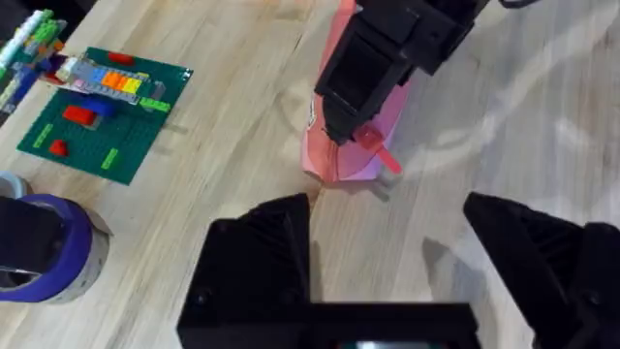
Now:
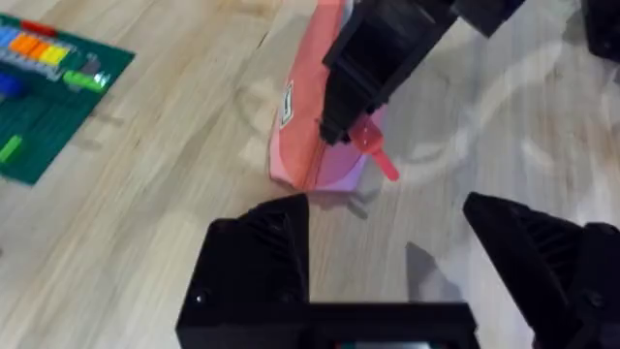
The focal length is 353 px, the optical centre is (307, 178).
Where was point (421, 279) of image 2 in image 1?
[437, 259]
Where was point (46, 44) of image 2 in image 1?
[126, 77]
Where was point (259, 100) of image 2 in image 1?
[295, 101]
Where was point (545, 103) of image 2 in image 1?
[590, 75]
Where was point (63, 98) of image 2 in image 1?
[143, 114]
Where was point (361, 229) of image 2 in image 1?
[384, 212]
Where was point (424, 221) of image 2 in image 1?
[444, 204]
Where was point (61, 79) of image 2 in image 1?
[139, 103]
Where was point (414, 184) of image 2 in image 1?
[436, 170]
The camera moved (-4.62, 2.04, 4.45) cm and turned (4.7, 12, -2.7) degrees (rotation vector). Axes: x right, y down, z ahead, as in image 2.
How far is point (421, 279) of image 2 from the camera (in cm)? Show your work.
Match in image 1: (437, 259)
Lens distortion: small
Without the rotation = (437, 259) rotated by (-4.7, -12, 2.7) degrees = (355, 289)
Shift in x = 355 - 421 = -66 px
Pixels from centre = 355 - 307 = 48 px
Depth = (focal length · move right - pixels from centre · move ahead) / shift = (353 · (-4.62) - 48 · 4.45) / (-66) = (-1630.86 - 213.6) / (-66) = -1844.46 / (-66) = 27.9 cm
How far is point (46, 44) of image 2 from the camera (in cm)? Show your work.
Match in image 1: (126, 77)
Lens distortion: small
Without the rotation = (126, 77) rotated by (-4.7, -12, 2.7) degrees = (31, 85)
Shift in y = 85 - 44 = 41 px
Pixels from centre = 85 - 178 = -93 px
Depth = (focal length · move down - pixels from centre · move ahead) / shift = (353 · 2.04 - (-93) · 4.45) / 41 = (720.12 - (-413.85)) / 41 = 1133.97 / 41 = 27.7 cm
